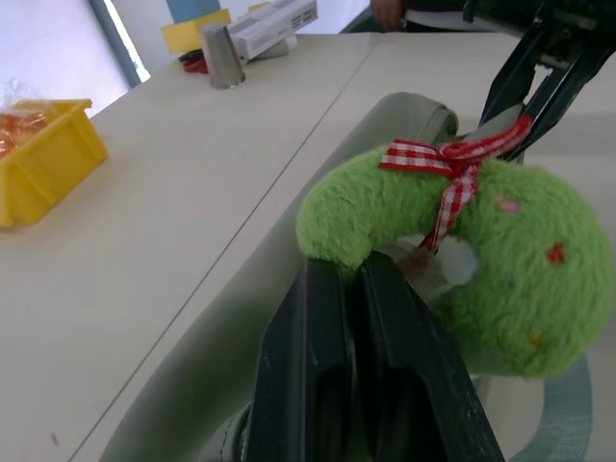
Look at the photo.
Input: How far from the camera would you say the keychain near column 482, row 260 is? Roughly is fine.
Output: 78 mm.
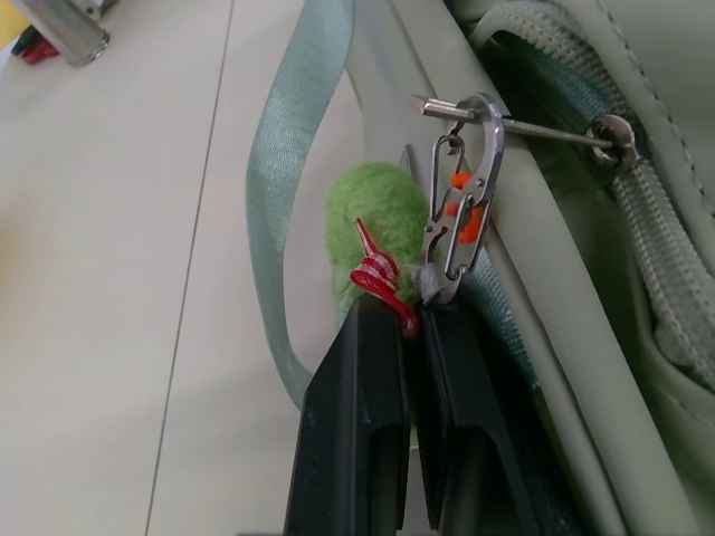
Input: How far from the camera would you say the spot at pixel column 457, row 274 is? Roughly is fine.
Output: 76 mm.
